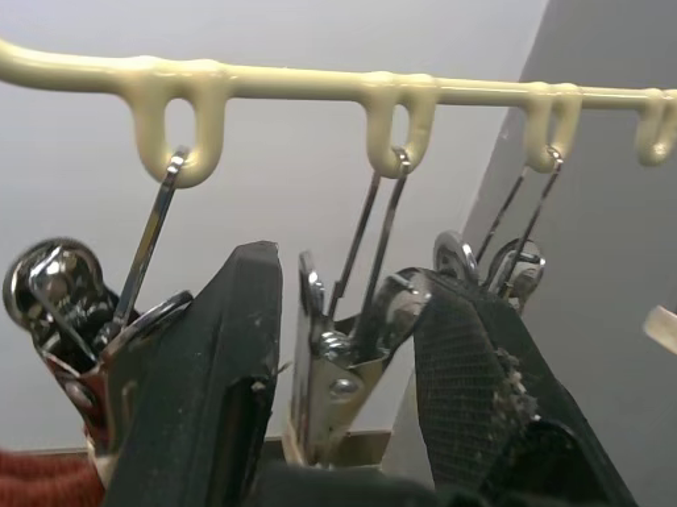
Question: Checking: how far is the point at [223, 436] from my camera right now? Measure in centimetres. A rough figure will do. Write numbers in words.
Answer: Six centimetres

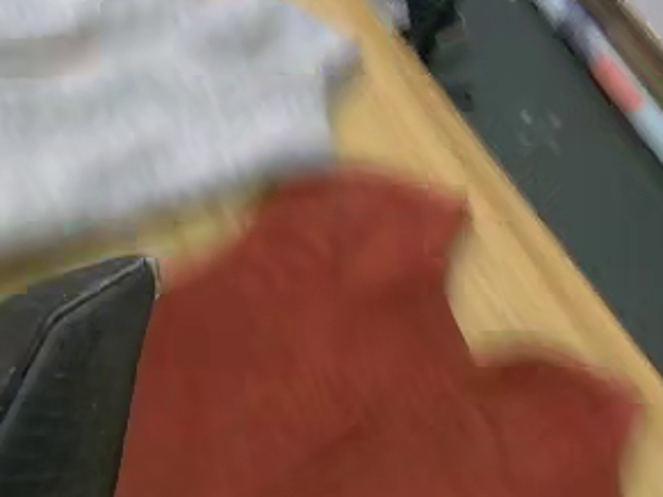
Question: Checking: how far is the point at [329, 231] from my camera right now? Measure in centimetres. A rough figure will do. Write numbers in words.
Answer: Thirty-one centimetres

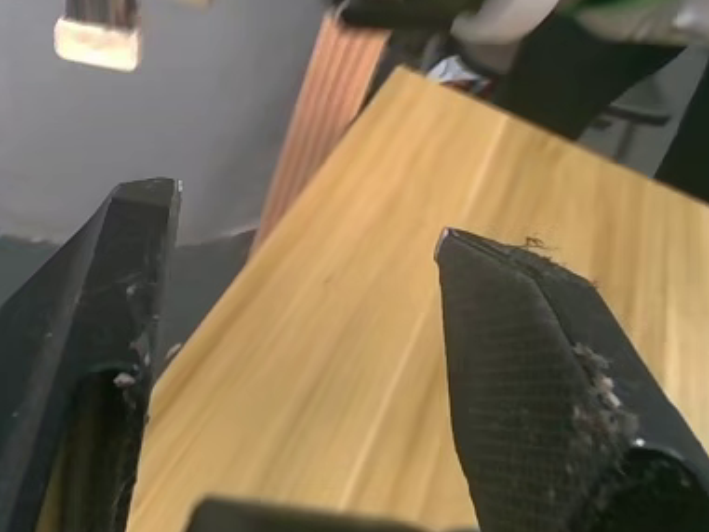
Question: Checking: how far is the point at [287, 283] from my camera right now? Measure in centimetres. A rough figure will do. Write numbers in words.
Answer: Forty-one centimetres

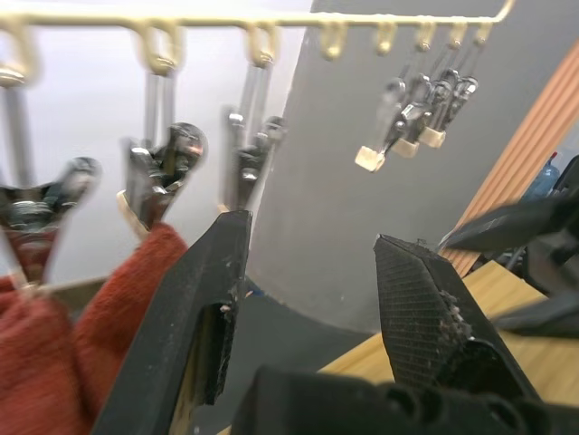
Question: Checking: how far is the point at [529, 130] from my camera right now? Measure in centimetres. A rough figure will do. Write numbers in words.
Answer: Forty-one centimetres

